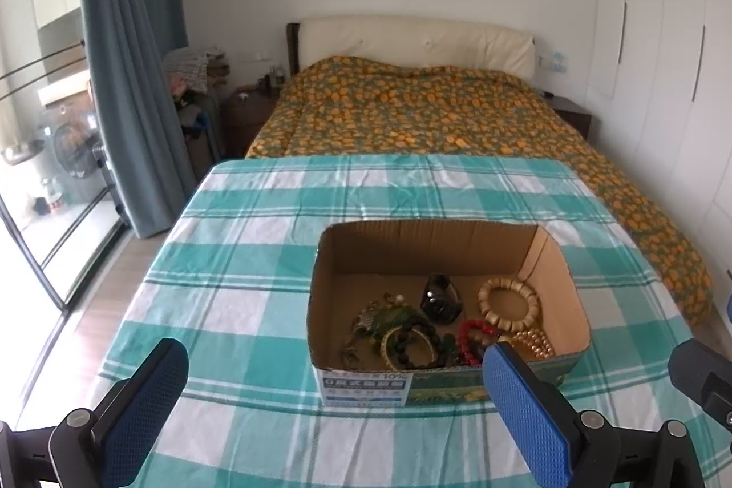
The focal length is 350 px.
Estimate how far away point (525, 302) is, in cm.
42.5
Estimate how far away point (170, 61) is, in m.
2.01
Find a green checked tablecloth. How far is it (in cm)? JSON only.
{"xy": [245, 298], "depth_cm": 47.3}
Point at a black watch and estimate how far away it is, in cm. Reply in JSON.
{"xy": [441, 301], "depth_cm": 40.5}
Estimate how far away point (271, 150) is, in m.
1.51
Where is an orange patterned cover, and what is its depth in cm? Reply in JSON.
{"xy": [427, 116], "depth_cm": 177.0}
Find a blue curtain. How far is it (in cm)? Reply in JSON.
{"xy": [126, 53], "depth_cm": 133.8}
